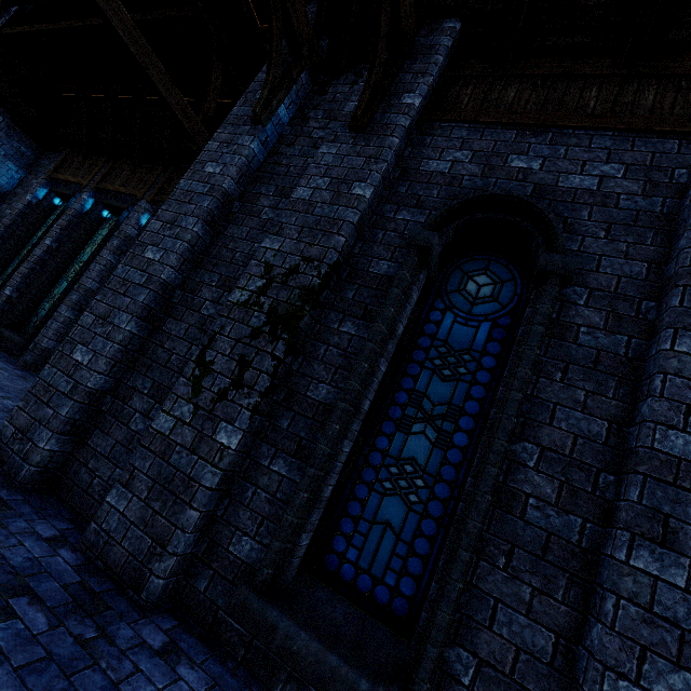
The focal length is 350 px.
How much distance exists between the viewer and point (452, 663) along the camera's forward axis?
2348 mm

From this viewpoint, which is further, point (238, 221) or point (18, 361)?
point (18, 361)

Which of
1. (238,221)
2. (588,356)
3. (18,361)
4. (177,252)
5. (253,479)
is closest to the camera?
(588,356)

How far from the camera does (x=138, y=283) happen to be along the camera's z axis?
430 cm

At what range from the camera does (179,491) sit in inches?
120

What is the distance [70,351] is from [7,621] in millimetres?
2867

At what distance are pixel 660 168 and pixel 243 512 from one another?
512 centimetres

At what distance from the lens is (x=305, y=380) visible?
11.4 ft

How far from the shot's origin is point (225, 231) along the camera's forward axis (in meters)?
4.68

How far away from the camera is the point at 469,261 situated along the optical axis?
13.2ft

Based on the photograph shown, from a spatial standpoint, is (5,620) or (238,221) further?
(238,221)

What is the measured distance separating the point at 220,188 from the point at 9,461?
399 centimetres

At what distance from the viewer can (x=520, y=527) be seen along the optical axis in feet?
8.34

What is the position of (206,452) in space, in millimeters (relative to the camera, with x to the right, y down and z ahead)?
(-1260, 976, 3139)

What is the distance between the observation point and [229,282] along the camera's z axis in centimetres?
429

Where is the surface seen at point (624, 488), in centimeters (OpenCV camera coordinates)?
(190, 97, 235)

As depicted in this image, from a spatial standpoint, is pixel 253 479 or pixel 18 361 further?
pixel 18 361

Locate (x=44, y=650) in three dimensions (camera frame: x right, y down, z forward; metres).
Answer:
(-1.78, 1.81, 2.05)

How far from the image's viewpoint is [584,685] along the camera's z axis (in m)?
2.01

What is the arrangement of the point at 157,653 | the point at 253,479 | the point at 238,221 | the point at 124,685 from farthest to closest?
the point at 238,221, the point at 253,479, the point at 157,653, the point at 124,685

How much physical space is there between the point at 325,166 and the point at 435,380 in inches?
113

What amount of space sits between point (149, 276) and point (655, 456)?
5.15 meters

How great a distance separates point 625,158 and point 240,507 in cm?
509
